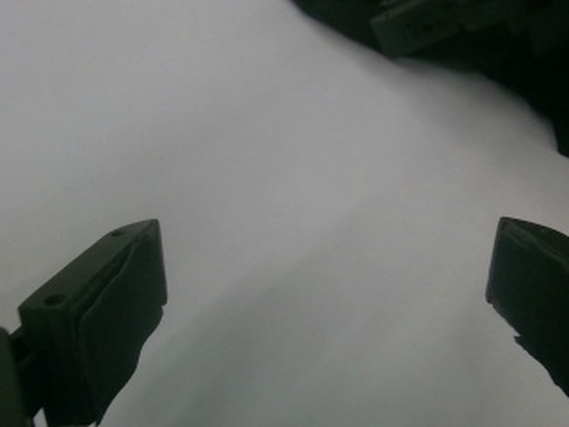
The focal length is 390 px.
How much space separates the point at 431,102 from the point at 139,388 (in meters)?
0.186

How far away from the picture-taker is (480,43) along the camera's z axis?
0.214 meters

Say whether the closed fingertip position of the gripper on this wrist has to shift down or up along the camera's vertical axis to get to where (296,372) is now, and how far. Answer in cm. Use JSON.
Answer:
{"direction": "down", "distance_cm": 4.5}

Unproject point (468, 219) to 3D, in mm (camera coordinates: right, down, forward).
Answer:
(80, 3, 167)

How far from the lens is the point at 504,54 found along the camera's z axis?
213 millimetres

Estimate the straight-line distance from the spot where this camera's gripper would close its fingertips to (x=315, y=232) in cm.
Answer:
4.3

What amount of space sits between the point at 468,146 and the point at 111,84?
17.6 cm

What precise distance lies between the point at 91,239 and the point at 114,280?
0.270 feet

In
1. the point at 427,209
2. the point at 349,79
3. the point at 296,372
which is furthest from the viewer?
the point at 349,79

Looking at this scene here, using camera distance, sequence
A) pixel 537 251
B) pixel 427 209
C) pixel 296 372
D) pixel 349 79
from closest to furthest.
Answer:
pixel 537 251 < pixel 296 372 < pixel 427 209 < pixel 349 79

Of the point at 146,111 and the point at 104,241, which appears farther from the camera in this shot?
the point at 146,111

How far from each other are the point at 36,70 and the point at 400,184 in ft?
0.590

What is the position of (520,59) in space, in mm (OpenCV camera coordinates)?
(130, -85, 210)

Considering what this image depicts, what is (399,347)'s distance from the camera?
136mm

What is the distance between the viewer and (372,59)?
21.6 cm

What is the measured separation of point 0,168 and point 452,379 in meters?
0.189

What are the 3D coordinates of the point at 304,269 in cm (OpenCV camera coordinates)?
(0.8, 2.1, 14.7)

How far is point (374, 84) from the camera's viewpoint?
8.06 inches

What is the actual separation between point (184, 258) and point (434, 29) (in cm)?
17.3

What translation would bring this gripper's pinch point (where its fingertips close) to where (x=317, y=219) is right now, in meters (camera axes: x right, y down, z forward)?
(0.003, -0.005, 0.046)

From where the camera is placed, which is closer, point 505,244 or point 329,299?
point 505,244

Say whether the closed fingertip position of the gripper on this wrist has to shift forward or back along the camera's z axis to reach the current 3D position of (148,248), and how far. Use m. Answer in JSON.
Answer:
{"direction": "back", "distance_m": 0.028}

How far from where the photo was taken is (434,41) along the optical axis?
0.675 feet

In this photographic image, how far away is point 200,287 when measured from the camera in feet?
0.457

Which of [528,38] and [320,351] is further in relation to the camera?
[528,38]

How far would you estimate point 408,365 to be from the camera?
0.436 feet

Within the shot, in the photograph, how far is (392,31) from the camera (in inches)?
8.14
